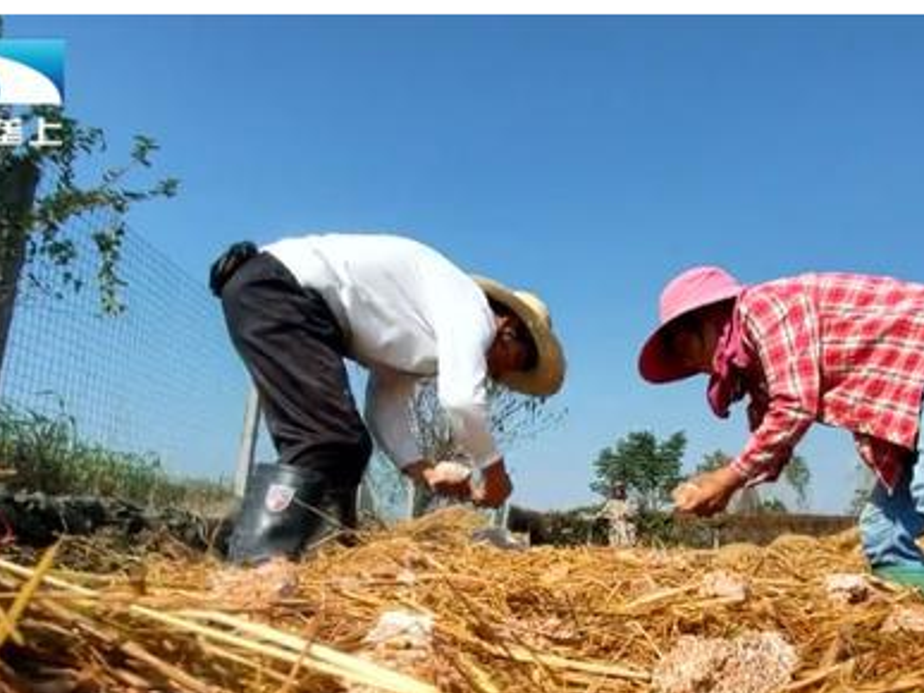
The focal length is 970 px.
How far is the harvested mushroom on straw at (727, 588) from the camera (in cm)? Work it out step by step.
Endpoints: (700, 582), (748, 591)
True span ≈ 8.6 cm
Span in the image = √((748 - 700)² + (591 - 582)²) = 49 px
Distance from the camera = focal length × true span / span in the image = 970 × 8.6 / 49 = 170.2 cm
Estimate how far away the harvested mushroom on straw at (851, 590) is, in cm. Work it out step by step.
Endpoints: (825, 588), (873, 588)
True span ≈ 8.6 cm
Span in the image = 873 - 825 = 48 px
Distance from the camera = focal length × true span / span in the image = 970 × 8.6 / 48 = 173.8 cm
